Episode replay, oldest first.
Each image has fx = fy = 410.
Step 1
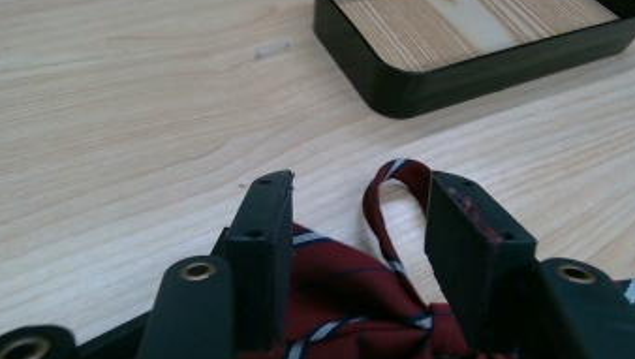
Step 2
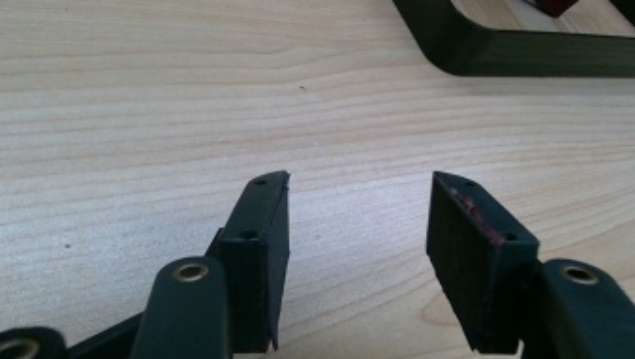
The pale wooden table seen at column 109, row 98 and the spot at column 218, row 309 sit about 11.8 cm from each other.
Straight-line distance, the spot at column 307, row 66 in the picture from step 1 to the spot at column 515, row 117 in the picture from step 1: 11.6 cm.
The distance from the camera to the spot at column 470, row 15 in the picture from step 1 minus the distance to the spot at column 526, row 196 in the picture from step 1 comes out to 6.5 cm.
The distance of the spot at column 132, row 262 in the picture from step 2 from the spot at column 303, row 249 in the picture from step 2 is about 5.3 cm.
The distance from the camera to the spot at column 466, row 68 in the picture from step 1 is 19.5 cm.
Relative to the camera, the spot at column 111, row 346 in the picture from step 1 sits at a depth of 6.2 cm.
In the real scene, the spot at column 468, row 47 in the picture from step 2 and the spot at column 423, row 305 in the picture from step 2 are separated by 13.1 cm, point to point.
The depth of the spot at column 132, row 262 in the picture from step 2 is 12.1 cm.
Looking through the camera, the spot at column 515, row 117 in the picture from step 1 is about 21.8 cm away.
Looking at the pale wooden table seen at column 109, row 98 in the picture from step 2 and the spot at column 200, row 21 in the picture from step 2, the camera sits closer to the pale wooden table seen at column 109, row 98 in the picture from step 2.
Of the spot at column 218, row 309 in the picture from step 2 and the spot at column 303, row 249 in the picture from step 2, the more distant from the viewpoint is the spot at column 303, row 249 in the picture from step 2.
